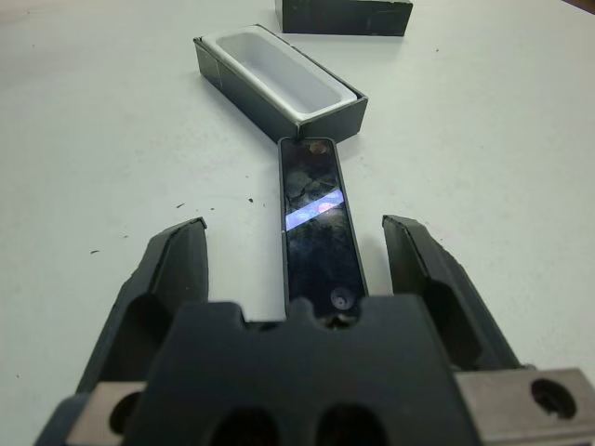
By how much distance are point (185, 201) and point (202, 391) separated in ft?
0.390

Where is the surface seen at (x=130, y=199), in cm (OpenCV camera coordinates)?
(-9.2, -2.0, 14.4)

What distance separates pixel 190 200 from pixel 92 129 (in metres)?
0.089

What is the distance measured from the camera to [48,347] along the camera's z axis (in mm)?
104

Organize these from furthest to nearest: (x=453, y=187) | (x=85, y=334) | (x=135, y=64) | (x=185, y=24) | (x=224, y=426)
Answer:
1. (x=185, y=24)
2. (x=135, y=64)
3. (x=453, y=187)
4. (x=85, y=334)
5. (x=224, y=426)

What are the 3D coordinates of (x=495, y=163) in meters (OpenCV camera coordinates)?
(0.122, -0.049, 0.178)

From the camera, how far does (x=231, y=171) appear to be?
0.159 metres

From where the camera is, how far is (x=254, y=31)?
0.201 m

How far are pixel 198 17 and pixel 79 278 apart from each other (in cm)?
27.6

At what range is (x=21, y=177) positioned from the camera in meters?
0.147

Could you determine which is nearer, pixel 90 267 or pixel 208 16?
pixel 90 267

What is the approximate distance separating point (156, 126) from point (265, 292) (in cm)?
13.4

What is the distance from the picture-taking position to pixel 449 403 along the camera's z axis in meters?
0.044

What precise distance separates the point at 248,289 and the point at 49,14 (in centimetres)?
37.0

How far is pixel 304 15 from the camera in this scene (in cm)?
25.8

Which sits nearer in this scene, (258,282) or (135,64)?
(258,282)

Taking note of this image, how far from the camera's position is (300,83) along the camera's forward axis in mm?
184

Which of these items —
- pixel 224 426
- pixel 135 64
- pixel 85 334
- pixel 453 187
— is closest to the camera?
pixel 224 426

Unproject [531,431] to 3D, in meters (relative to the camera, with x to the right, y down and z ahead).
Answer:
(0.036, 0.031, 0.043)

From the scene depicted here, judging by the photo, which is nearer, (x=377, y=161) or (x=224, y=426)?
(x=224, y=426)

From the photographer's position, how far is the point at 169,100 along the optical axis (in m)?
0.190

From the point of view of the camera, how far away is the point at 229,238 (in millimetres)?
135

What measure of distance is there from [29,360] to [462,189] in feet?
0.725
